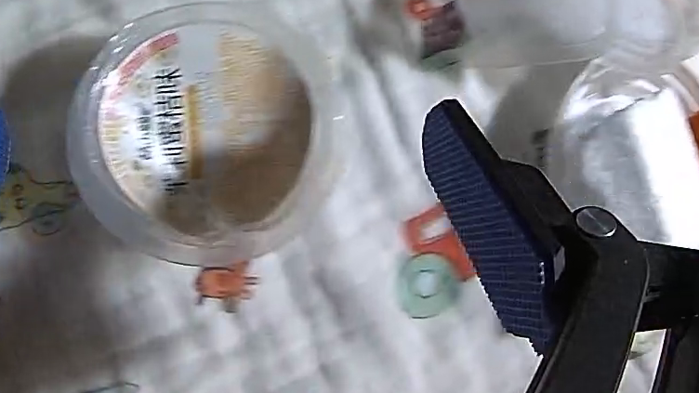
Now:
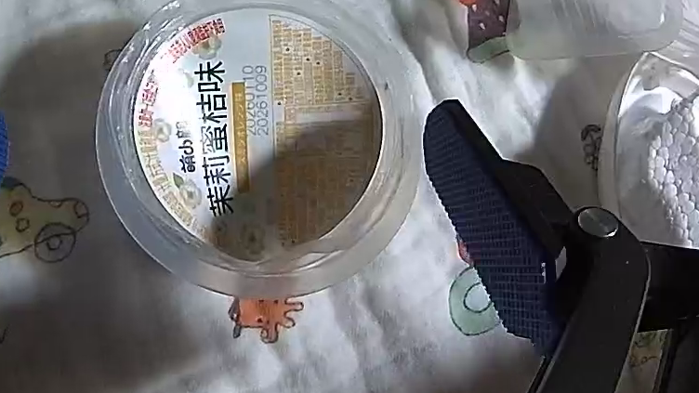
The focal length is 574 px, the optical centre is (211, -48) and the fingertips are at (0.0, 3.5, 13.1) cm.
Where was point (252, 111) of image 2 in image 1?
[205, 110]
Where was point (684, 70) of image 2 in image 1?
[639, 78]
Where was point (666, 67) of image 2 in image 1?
[619, 75]
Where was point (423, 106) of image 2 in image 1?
[375, 109]
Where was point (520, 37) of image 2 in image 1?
[471, 49]
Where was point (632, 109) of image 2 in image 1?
[585, 115]
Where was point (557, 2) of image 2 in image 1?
[502, 16]
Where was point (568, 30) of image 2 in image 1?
[514, 41]
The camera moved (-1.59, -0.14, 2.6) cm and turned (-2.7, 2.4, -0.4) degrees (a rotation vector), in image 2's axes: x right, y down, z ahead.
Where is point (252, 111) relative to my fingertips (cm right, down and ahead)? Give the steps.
Match in image 1: (205, 110)
Lens distortion: small
Without the rotation = (205, 110) rotated by (2.7, -2.4, 0.4) degrees = (180, 81)
Shift in x = 180 - 252 = -72 px
Pixels from centre = 180 - 211 = -31 px
Depth = (focal length * move right - pixels from centre * move ahead) / shift = (574 * (-1.59) - (-31) * 2.6) / (-72) = (-912.66 - (-80.6)) / (-72) = -832.06 / (-72) = 11.6 cm
Right of the camera = (x - centre x) * depth / focal length = (252 - 211) * 11.6 / 574 = 0.8 cm
Down from the camera = (y - centre y) * depth / focal length = (111 - (-48)) * 11.6 / 574 = 3.2 cm
Offset = (right, down, depth) - fingertips = (0.8, 3.2, 11.6) - (0.0, 3.5, 13.1) = (0.8, -0.3, -1.5) cm
Would closing now pinch that exact spot? yes
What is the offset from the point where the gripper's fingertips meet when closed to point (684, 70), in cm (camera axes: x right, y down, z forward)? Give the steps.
Match in image 1: (639, 78)
Lens distortion: too large to triangulate
Depth by eye: about 15.7 cm
Right of the camera: about 17.8 cm
Down from the camera: about 4.4 cm
Offset = (right, down, depth) - fingertips = (17.8, 4.4, 15.7) - (0.0, 3.5, 13.1) = (17.8, 0.9, 2.6) cm
Would closing now pinch that exact spot? no
